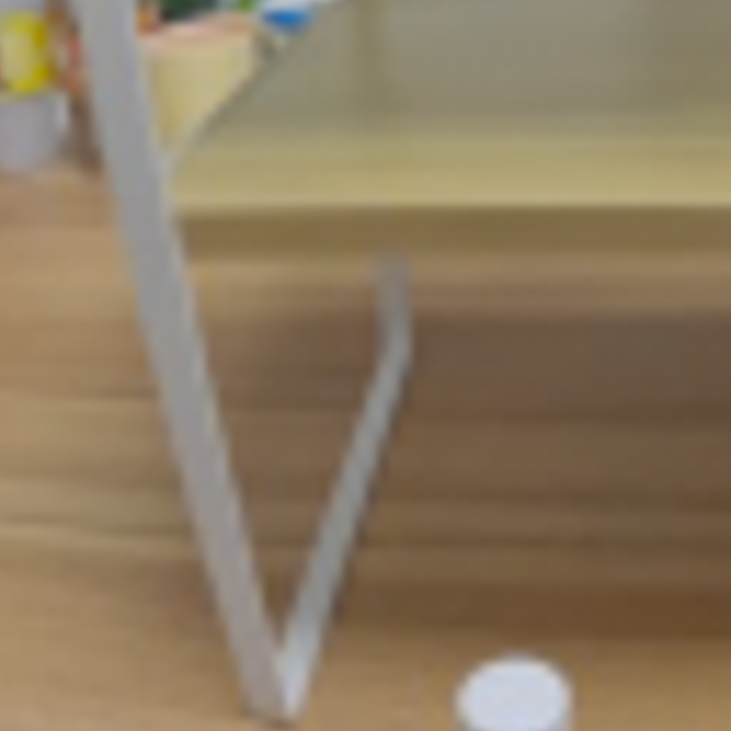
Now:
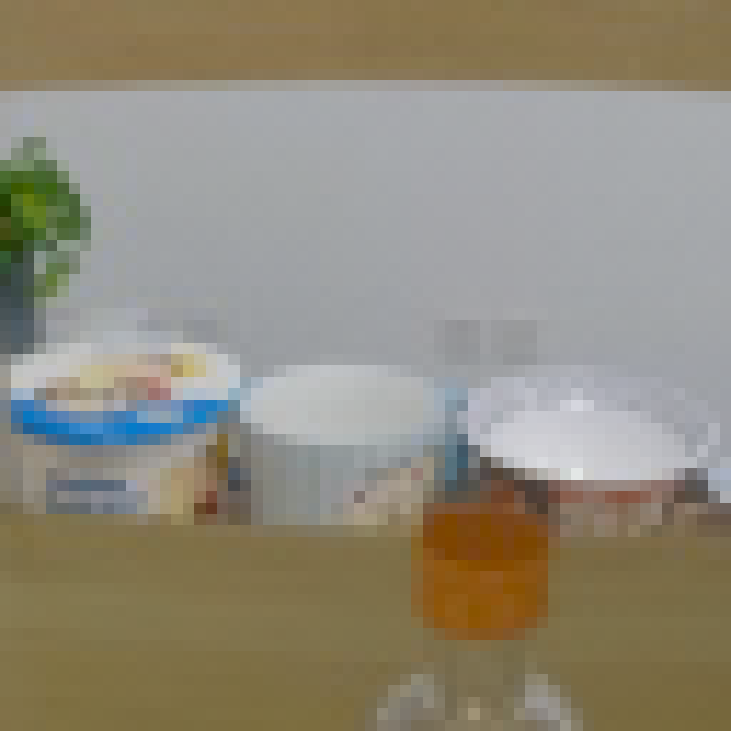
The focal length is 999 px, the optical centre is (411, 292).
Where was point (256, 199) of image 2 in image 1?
out of view
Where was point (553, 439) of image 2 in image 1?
out of view
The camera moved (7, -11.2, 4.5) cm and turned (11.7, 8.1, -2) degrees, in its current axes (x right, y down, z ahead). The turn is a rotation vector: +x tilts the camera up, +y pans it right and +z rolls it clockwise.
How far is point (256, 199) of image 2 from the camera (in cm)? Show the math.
Same point in image 1: out of view, so can't triangulate
Depth ~ 196.1 cm
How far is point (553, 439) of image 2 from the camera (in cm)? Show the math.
Same point in image 1: out of view, so can't triangulate
Depth ~ 56.8 cm
